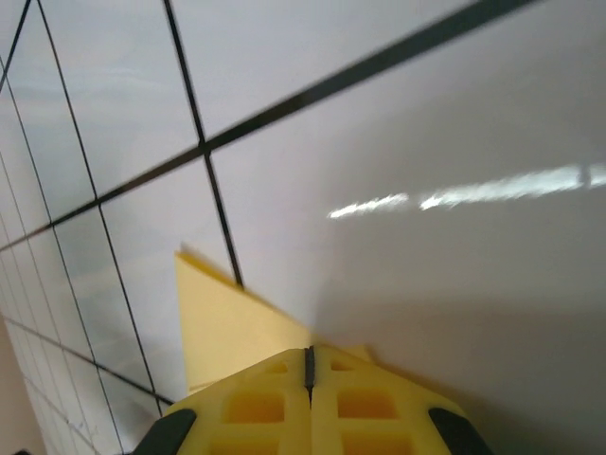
Question: I'd like the distance from the camera to pixel (436,296).
(1) 112 millimeters
(2) 68 millimeters
Answer: (2)

Question: For this image, determine the depth of pixel (256,171).
(1) 187 millimeters
(2) 47 millimeters
(3) 371 millimeters
(4) 94 millimeters
Answer: (4)

Question: what is distance between pixel (436,296) and pixel (29,302)
(1) 456 millimeters
(2) 740 millimeters
(3) 281 millimeters
(4) 173 millimeters
Answer: (1)

Question: Which is the more distant of pixel (209,239) and pixel (520,365)?
(1) pixel (209,239)
(2) pixel (520,365)
Answer: (1)

Question: Please tell me the depth of pixel (29,302) as seen from the camera.
(1) 392 millimeters
(2) 252 millimeters
Answer: (1)

Question: Tell me how far it is between pixel (303,19) and pixel (209,239).
(1) 68 millimeters
(2) 25 millimeters
(3) 41 millimeters
Answer: (1)

Question: Where along the depth axis is pixel (483,239), counting from the camera?
(1) 60 millimeters
(2) 27 millimeters
(3) 40 millimeters
(4) 18 millimeters
Answer: (1)

